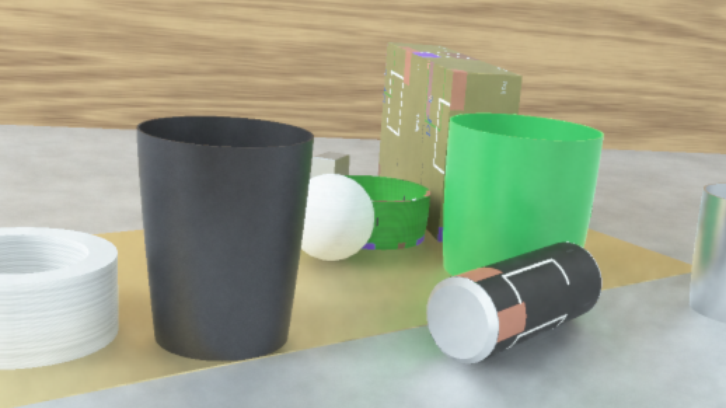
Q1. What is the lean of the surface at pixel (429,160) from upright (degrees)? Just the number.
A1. 0

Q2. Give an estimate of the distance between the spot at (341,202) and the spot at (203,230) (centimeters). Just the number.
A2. 20.3

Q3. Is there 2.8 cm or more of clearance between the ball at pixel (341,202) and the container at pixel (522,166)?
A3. Yes

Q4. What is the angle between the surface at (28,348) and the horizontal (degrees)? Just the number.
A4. 90

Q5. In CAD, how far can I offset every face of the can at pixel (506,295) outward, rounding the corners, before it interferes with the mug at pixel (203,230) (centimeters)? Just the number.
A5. 8.0

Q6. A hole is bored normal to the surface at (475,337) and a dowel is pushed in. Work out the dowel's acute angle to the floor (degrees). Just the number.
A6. 0

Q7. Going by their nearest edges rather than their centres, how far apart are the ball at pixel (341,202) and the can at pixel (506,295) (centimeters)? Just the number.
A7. 12.9

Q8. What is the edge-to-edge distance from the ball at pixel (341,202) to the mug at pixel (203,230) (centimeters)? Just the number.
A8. 8.1

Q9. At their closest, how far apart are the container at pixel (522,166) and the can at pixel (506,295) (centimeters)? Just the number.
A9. 2.0

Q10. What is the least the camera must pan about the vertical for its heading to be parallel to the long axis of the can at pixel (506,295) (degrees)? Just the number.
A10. 41

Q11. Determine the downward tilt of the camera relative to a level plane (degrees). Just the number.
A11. 14

